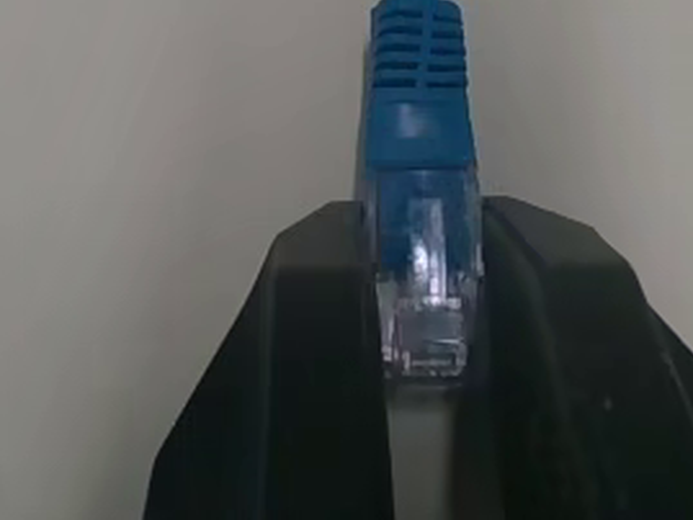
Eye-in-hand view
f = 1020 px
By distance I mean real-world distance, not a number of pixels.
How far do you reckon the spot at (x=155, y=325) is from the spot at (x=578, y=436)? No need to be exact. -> About 2in.
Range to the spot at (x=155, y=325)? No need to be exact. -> About 4in.
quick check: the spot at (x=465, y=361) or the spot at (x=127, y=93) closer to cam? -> The spot at (x=465, y=361).
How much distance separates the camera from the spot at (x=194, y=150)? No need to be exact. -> About 4in.
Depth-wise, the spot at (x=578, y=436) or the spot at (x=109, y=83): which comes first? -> The spot at (x=578, y=436).
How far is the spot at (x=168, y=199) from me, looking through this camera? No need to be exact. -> About 4in.
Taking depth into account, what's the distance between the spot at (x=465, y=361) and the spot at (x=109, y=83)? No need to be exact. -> About 2in.
